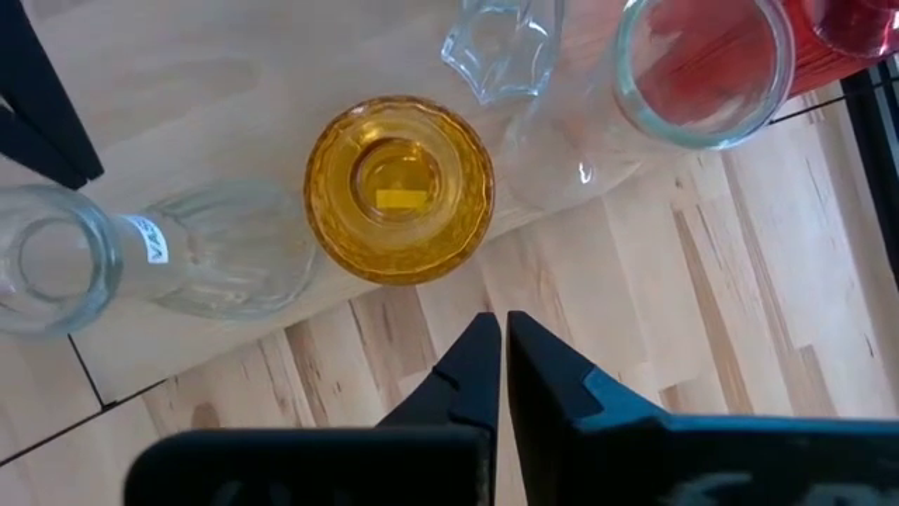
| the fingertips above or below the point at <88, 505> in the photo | above |
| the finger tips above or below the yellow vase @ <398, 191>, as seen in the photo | below |
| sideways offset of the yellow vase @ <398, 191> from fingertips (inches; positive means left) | 1.2 |
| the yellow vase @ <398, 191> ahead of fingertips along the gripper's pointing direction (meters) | 0.054 |
